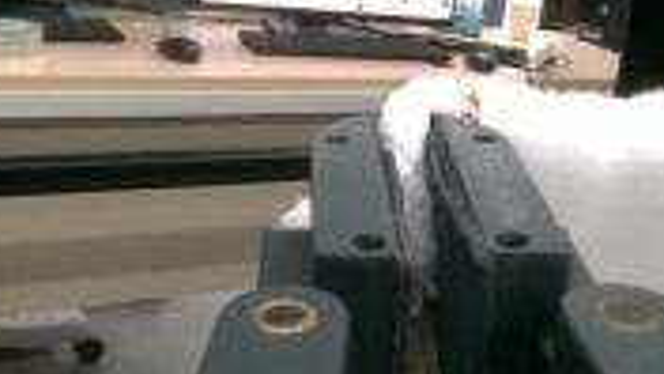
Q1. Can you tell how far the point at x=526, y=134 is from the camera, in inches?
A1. 5.4 in

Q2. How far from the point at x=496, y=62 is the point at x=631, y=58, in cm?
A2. 35.1 cm

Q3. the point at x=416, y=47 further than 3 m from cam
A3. No

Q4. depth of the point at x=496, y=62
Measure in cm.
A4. 171.4 cm

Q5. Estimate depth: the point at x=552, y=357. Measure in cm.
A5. 7.4 cm

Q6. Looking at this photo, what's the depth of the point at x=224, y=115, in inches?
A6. 53.8 in

